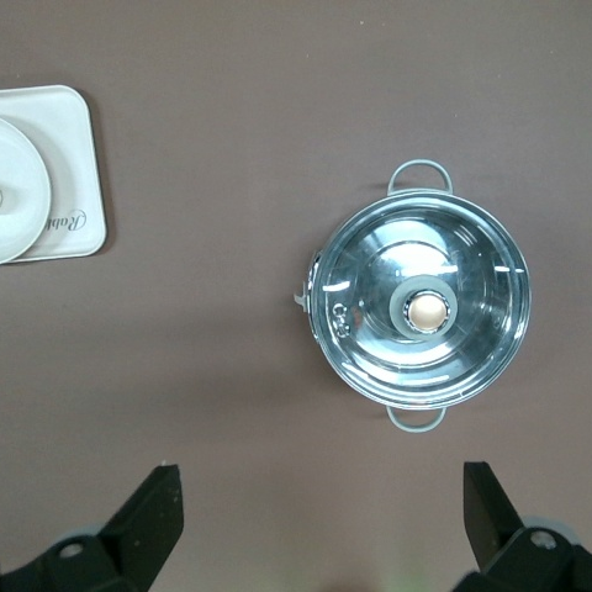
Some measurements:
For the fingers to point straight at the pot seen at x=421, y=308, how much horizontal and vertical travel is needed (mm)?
80 mm to the right; 12 mm up.

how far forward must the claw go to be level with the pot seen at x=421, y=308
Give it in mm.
316 mm.

